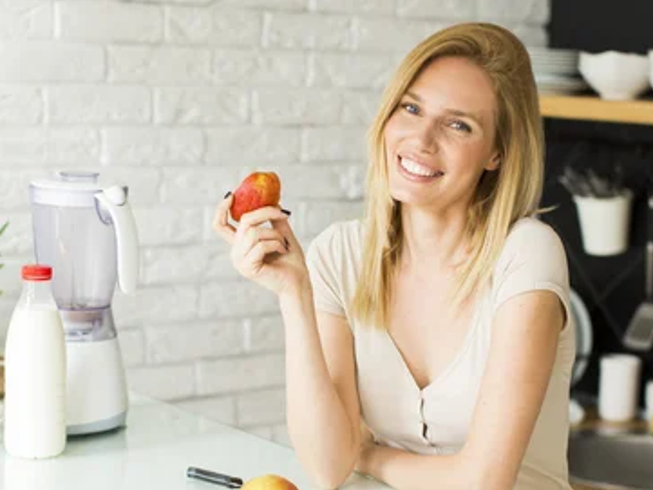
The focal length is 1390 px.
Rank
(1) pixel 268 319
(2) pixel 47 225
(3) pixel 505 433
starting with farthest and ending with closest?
(1) pixel 268 319 → (2) pixel 47 225 → (3) pixel 505 433

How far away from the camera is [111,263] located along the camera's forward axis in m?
2.37

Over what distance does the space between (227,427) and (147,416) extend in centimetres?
15

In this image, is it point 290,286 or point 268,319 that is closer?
point 290,286

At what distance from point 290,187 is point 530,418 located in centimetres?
139

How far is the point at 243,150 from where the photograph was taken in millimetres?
3176

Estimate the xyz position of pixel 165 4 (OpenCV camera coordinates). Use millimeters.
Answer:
(-347, -518, 3012)

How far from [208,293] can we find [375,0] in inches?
32.2

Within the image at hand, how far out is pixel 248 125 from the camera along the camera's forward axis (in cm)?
318

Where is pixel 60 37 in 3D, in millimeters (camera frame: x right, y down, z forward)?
(-545, -426, 2862)

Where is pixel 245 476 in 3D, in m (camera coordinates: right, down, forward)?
(-0.12, 0.34, 2.03)

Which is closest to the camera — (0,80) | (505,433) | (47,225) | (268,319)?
(505,433)

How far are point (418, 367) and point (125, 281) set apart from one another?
48 centimetres

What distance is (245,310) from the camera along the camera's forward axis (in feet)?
10.6

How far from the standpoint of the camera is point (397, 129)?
220 cm

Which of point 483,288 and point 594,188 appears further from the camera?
point 594,188

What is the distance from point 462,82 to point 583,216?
54.3 inches

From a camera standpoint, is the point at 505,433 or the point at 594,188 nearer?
the point at 505,433

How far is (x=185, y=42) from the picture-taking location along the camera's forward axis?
3.05 m

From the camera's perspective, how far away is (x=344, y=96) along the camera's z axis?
3338 millimetres

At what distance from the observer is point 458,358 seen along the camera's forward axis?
2.15 meters

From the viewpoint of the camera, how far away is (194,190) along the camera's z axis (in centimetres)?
310

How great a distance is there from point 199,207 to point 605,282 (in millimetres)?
1133
